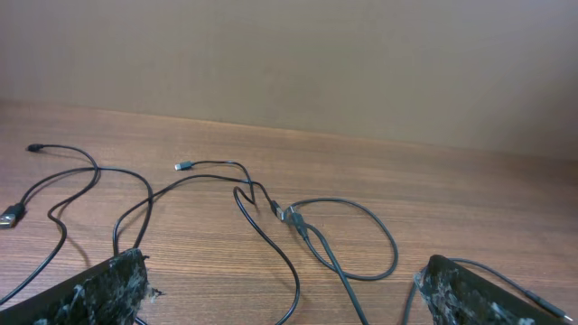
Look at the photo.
(1) My fingers vs the plug at (14,211): how far apart, left to right?
A) 295 millimeters to the right
B) 295 millimeters to the left
Solution: B) 295 millimeters to the left
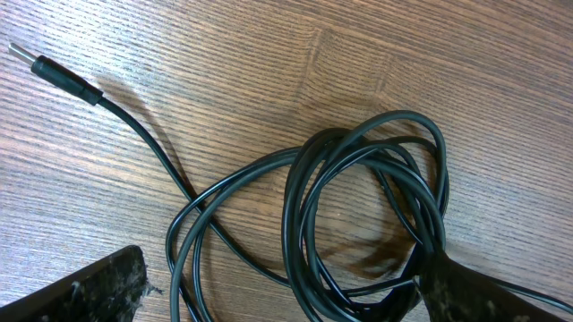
(2) My fingers vs the silver-tipped plug at (16,50): how far apart, left to right?
A) 110 millimeters to the right
B) 110 millimeters to the left
Solution: B) 110 millimeters to the left
